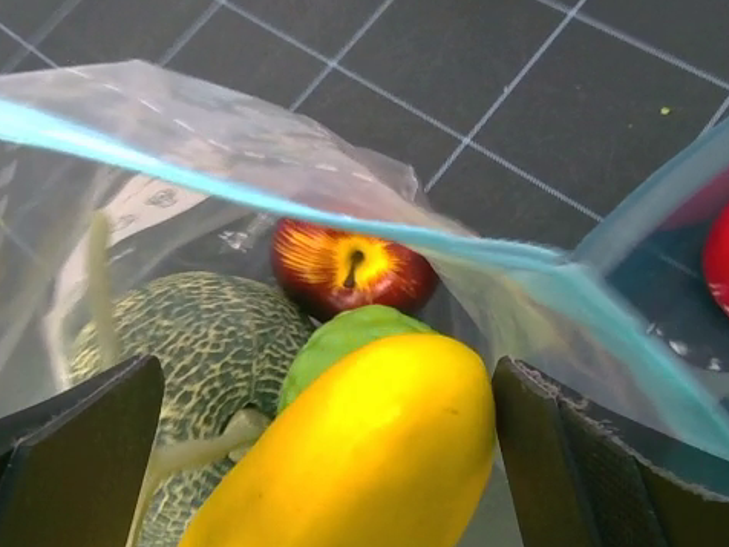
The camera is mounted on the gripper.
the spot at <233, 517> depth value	4.7 inches
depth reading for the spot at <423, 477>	4.9 inches
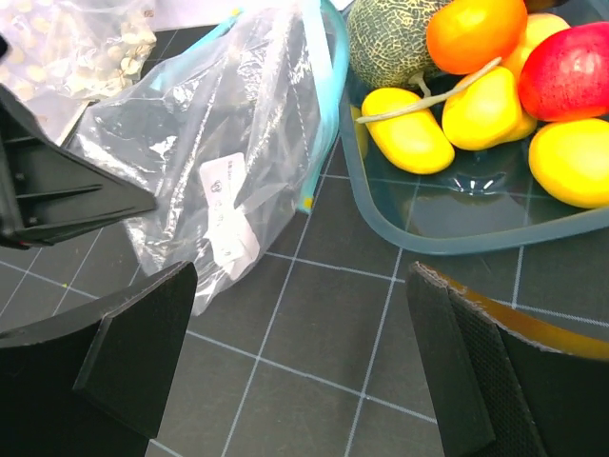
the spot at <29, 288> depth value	20.8 inches
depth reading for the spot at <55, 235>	9.7 inches
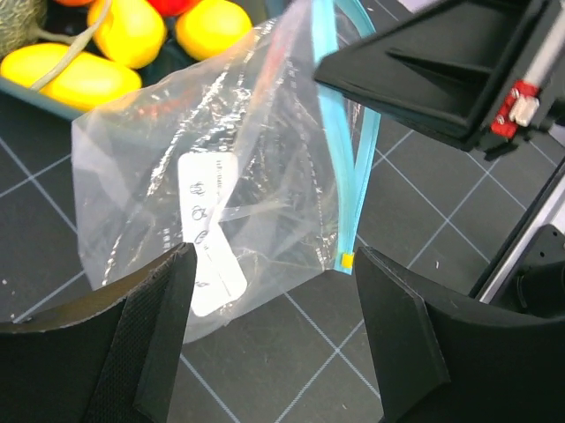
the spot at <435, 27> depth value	6.0 inches
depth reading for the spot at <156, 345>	4.0 inches
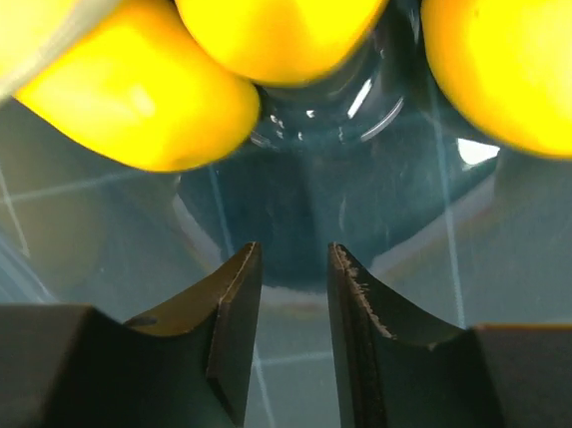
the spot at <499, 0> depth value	4.2 inches
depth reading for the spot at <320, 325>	7.7 inches
